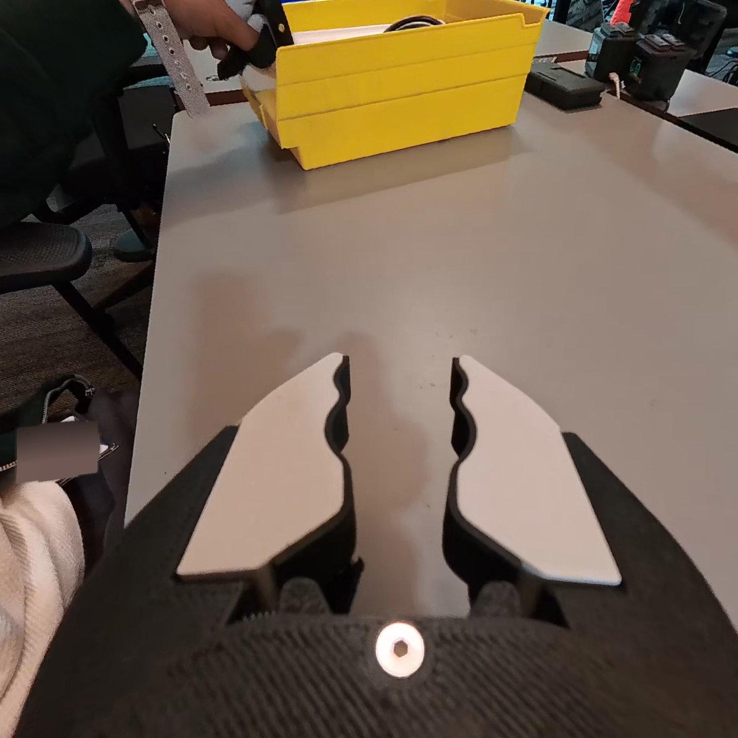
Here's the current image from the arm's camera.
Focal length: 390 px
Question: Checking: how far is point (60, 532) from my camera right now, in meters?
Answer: 0.253 meters

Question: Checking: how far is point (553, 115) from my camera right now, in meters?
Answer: 0.485 meters

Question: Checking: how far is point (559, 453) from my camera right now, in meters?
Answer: 0.084 meters

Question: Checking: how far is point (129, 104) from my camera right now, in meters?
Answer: 0.887 meters

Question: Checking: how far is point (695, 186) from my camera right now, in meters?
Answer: 0.347 meters

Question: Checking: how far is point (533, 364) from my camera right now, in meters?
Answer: 0.227 meters

